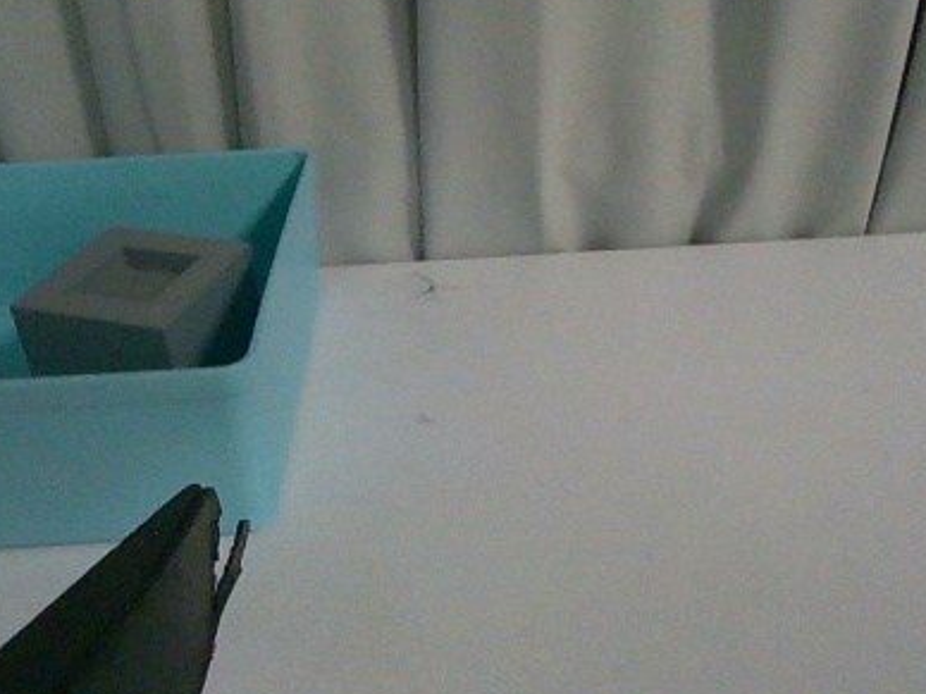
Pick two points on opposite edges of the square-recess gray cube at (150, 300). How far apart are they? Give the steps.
Physical size ~ 10.7 cm
Edges: (20, 300), (235, 300)
Size in the image = 235 - 20 = 215 px
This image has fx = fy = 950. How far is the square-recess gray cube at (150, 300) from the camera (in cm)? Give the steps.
Depth = focal length * physical size / size in the image = 950 * 10.7 / 215 = 47.3 cm
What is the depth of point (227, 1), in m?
0.575
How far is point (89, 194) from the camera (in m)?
0.607
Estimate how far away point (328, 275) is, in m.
0.679
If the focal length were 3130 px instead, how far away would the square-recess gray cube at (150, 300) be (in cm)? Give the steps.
Depth = focal length * physical size / size in the image = 3130 * 10.7 / 215 = 155.8 cm
